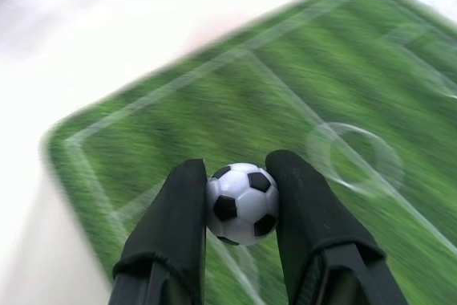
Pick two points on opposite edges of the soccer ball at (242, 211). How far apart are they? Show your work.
Actual span ≈ 2.2 cm
Edge pixels: (242, 163), (242, 245)
Span in pixels = 245 − 163 = 82 px
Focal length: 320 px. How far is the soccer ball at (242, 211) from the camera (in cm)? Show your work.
Depth = focal length × actual span / span in pixels = 320 × 2.2 / 82 = 8.6 cm
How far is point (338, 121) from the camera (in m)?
0.16
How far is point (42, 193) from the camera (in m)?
0.14
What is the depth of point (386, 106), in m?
0.16
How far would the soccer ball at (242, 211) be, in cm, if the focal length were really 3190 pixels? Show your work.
Depth = focal length × actual span / span in pixels = 3190 × 2.2 / 82 = 85.6 cm
